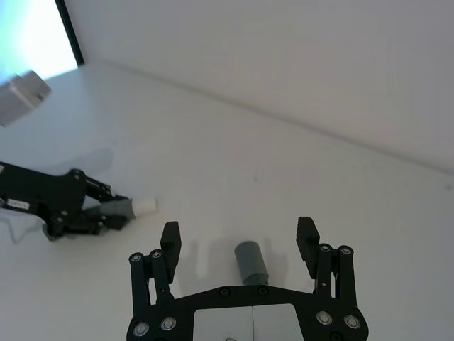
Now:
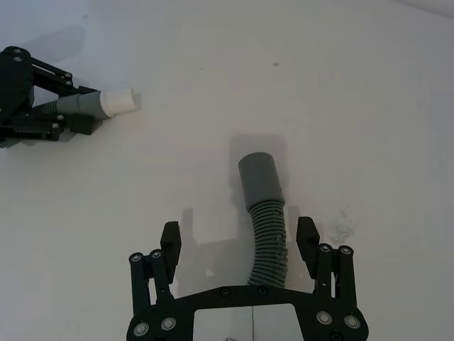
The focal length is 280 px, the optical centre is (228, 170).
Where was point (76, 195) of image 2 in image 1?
[108, 278]
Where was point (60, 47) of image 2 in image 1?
[94, 167]
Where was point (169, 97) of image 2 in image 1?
[179, 203]
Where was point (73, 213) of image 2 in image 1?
[105, 292]
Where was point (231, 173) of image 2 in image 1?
[228, 257]
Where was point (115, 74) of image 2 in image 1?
[137, 187]
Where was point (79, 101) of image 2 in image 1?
[116, 206]
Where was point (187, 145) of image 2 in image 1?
[195, 238]
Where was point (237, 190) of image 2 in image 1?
[234, 269]
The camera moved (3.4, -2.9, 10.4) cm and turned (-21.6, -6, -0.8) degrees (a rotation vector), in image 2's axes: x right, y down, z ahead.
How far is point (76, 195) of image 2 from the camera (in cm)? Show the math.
In image 1: (108, 278)
Lens distortion: small
Corrected for the turn = (108, 278) rotated by (21.6, 6, 0.8) degrees = (147, 164)
Shift in x = 147 - 76 = 71 px
Pixels from centre = 147 - 228 = -81 px
Depth = (focal length * move right - pixels from centre * move ahead) / shift = (280 * 3.4 - (-81) * 10.4) / 71 = (952 - (-842.4)) / 71 = 1794.4 / 71 = 25.3 cm
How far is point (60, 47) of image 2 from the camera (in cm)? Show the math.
In image 1: (94, 167)
Lens distortion: small
Corrected for the turn = (94, 167) rotated by (21.6, 6, 0.8) degrees = (121, 56)
Shift in x = 121 - 60 = 61 px
Pixels from centre = 121 - 228 = -107 px
Depth = (focal length * move right - pixels from centre * move ahead) / shift = (280 * 3.4 - (-107) * 10.4) / 61 = (952 - (-1112.8)) / 61 = 2064.8 / 61 = 33.8 cm
